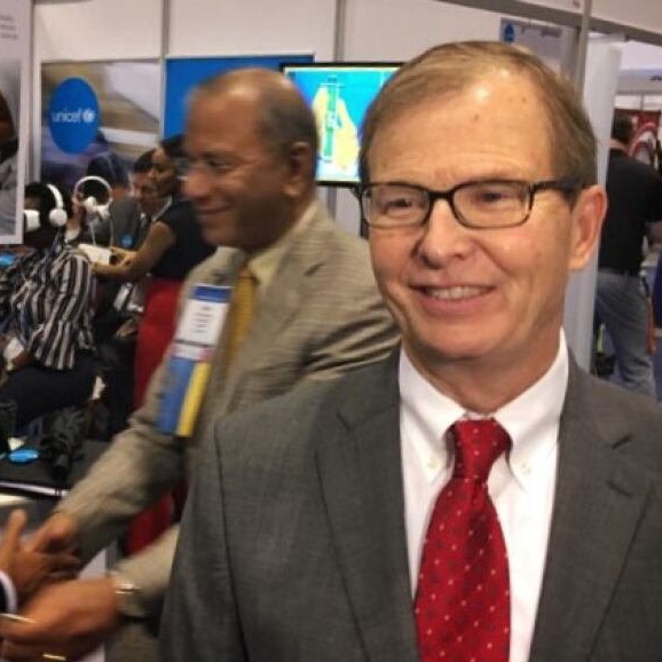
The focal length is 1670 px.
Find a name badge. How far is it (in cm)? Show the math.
Location: (191, 359)
Endpoints: (171, 433), (212, 285)
Size in the image = √((212 - 171)² + (433 - 285)²) = 154 px
Real size ≈ 22.4 cm
Depth = focal length × real size / size in the image = 1670 × 22.4 / 154 = 242.9 cm
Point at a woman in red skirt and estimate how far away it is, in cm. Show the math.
Location: (160, 293)
Endpoints: (140, 548), (174, 135)
Size in the image = √((174 - 140)² + (548 - 135)²) = 414 px
Real size ≈ 121.7 cm
Depth = focal length × real size / size in the image = 1670 × 121.7 / 414 = 490.9 cm
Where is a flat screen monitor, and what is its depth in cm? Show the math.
Location: (339, 111)
Endpoints: (337, 184), (340, 63)
Size in the image = √((340 - 337)² + (184 - 63)²) = 121 px
Real size ≈ 34.7 cm
Depth = focal length × real size / size in the image = 1670 × 34.7 / 121 = 478.9 cm
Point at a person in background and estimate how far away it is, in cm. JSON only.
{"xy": [249, 362], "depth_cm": 234.8}
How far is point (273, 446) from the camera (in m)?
1.907
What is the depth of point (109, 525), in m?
2.595
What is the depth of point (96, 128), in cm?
648.0
